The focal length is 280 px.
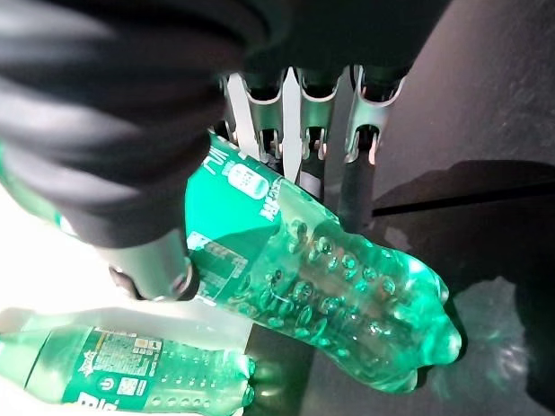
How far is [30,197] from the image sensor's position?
78 mm

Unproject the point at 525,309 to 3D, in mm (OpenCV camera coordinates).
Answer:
(92, 38, 106)

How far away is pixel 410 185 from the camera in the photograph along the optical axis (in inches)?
6.69

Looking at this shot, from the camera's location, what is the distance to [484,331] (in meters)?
0.11

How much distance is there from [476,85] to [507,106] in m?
0.02

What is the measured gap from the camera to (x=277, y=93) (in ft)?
0.43

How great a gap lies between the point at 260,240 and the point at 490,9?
18.9 centimetres

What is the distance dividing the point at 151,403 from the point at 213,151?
8.32 inches

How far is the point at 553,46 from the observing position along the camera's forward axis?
13.3 centimetres

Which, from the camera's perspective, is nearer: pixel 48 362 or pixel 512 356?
pixel 512 356

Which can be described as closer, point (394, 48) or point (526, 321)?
point (394, 48)

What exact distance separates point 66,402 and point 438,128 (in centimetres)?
29.7

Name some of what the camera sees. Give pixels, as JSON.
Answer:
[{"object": "green bottle", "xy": [335, 282]}]

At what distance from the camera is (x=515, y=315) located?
0.11 metres

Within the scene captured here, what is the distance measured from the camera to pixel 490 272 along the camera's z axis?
0.395 ft

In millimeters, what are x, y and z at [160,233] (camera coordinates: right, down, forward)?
(-27, 6, 63)

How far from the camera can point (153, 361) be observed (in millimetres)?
216
